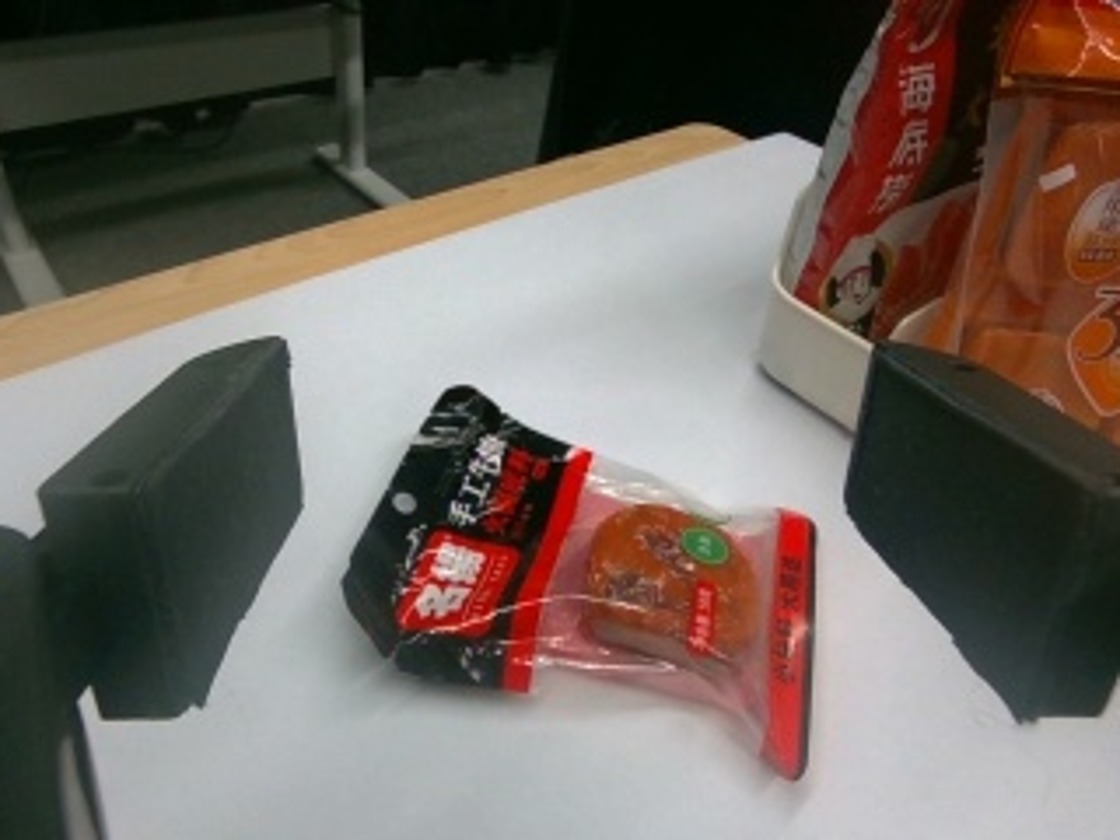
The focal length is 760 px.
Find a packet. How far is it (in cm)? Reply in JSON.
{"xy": [537, 565], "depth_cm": 25.4}
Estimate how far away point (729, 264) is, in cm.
45.1
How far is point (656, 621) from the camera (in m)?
0.24
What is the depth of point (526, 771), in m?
0.22
